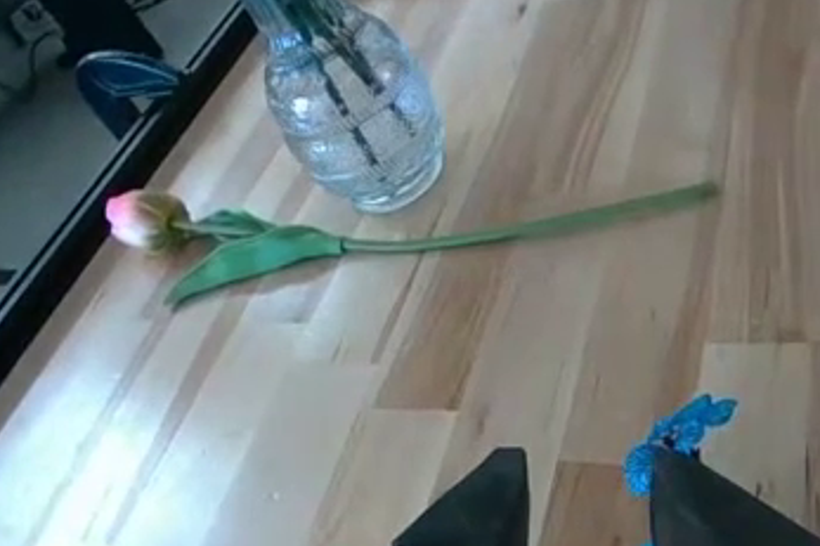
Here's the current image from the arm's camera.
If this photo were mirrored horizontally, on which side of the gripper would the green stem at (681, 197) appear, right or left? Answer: Left
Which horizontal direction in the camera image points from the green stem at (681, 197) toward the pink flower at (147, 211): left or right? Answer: Left
